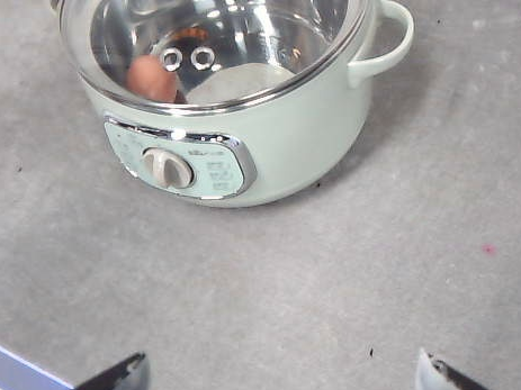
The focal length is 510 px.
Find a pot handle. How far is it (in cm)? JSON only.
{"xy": [367, 67], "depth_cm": 36.5}
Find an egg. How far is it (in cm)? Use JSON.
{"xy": [150, 81], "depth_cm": 42.5}
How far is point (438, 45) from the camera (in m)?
0.53
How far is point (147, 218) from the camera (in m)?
0.47
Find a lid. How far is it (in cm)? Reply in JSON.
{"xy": [174, 56], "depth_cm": 47.0}
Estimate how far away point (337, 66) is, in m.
0.36
